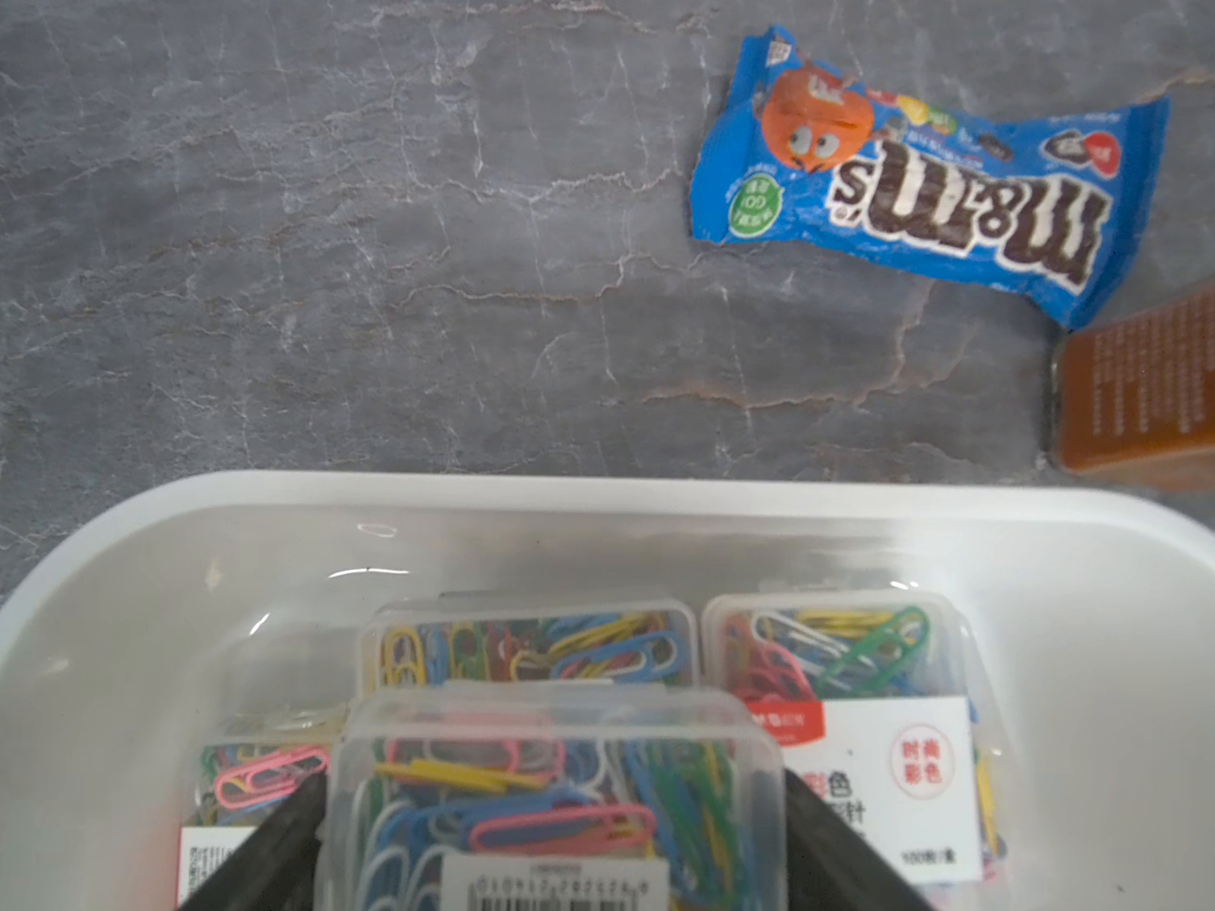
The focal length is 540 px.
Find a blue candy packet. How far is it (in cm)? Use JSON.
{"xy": [833, 163], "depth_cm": 15.4}
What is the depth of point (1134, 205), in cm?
15.9
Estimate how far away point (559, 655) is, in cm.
10.7
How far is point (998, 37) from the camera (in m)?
0.182
